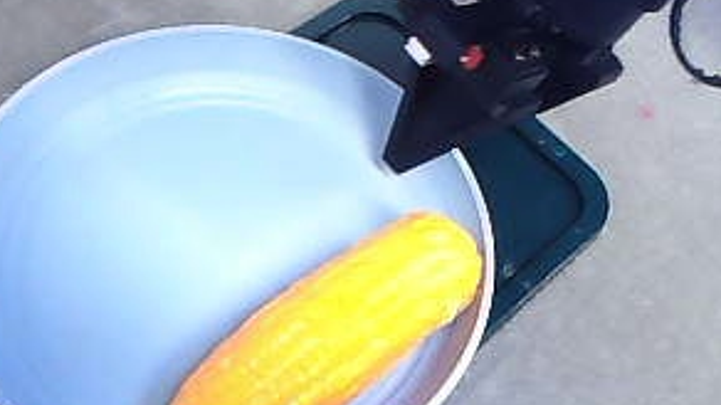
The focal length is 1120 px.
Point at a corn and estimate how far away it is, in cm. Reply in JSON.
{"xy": [324, 342], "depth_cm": 39.7}
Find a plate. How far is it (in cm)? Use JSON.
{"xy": [107, 225], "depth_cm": 44.6}
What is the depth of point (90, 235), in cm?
44.1
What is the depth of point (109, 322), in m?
0.424
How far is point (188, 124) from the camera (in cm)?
47.5
